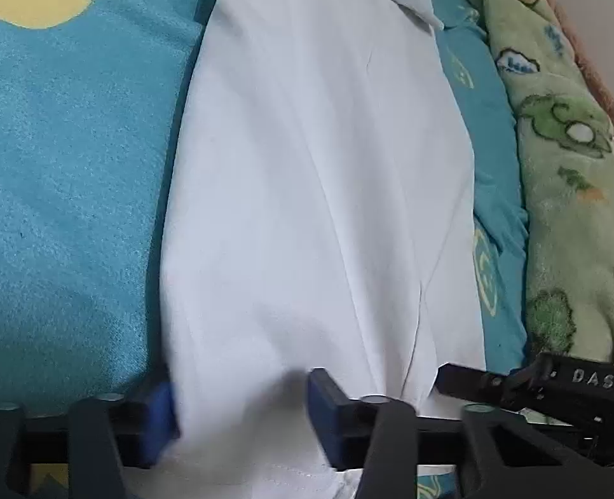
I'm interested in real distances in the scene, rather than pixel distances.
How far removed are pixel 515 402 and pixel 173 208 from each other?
18.8 cm

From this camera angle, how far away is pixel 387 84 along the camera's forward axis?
0.302 m

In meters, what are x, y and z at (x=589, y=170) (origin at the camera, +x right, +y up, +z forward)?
(0.390, 0.108, 0.561)

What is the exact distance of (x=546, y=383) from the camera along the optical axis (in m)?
0.201

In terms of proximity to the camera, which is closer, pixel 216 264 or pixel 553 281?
pixel 216 264

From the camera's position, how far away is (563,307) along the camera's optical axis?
1.543 ft

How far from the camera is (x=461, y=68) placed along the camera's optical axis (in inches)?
22.86

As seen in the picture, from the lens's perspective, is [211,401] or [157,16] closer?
[211,401]

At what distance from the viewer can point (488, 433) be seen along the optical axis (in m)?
0.086

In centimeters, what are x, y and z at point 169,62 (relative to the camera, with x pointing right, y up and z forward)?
(-6.0, 8.5, 19.5)

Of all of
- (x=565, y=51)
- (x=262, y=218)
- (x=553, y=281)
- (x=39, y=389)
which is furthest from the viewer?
(x=565, y=51)

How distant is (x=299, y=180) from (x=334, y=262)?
3.6 centimetres

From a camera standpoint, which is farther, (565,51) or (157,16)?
(565,51)

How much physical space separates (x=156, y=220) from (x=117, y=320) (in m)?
0.042

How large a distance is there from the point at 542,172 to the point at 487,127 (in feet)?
0.331

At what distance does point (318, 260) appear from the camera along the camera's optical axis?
0.185m

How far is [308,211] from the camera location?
0.619 feet

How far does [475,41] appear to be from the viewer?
2.164ft

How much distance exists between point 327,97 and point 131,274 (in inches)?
5.26

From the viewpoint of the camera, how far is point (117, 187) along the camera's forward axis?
0.165 metres

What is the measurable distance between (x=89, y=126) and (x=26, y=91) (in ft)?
0.095

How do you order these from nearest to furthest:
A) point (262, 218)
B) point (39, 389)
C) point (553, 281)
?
1. point (39, 389)
2. point (262, 218)
3. point (553, 281)

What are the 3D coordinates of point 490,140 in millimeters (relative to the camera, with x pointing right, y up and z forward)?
(235, 138, 560)
